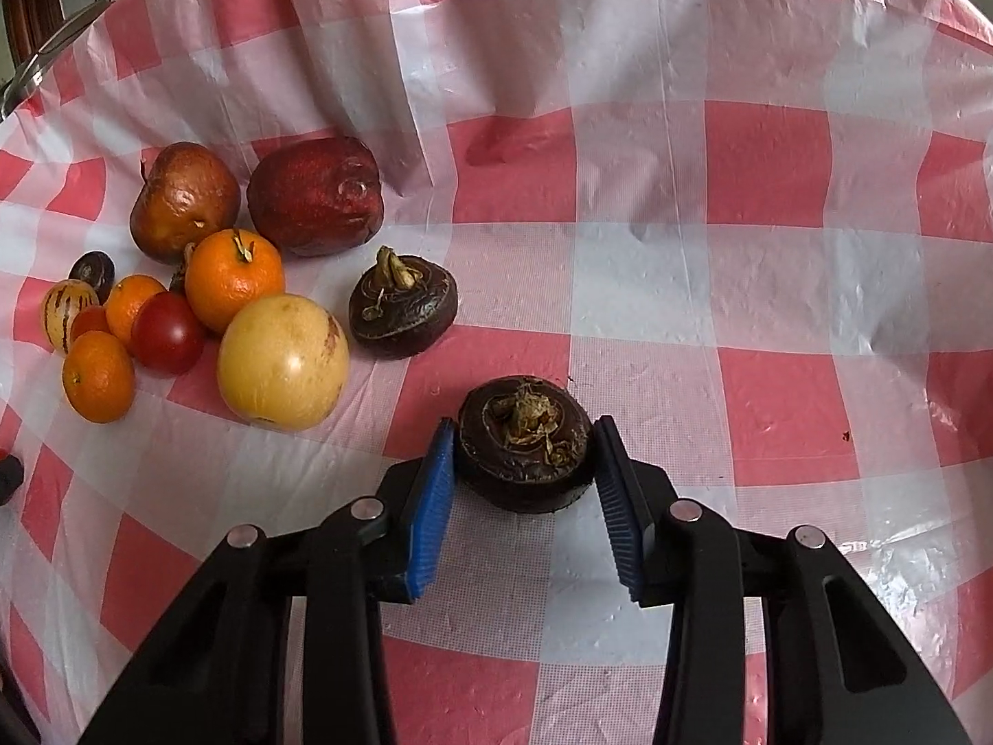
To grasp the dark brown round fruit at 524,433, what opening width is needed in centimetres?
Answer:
From the image, the width of the dark brown round fruit at 524,433 is estimated at 3.3 centimeters.
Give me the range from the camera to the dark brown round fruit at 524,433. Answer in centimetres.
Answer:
The distance from the camera to the dark brown round fruit at 524,433 is 10.3 centimeters.
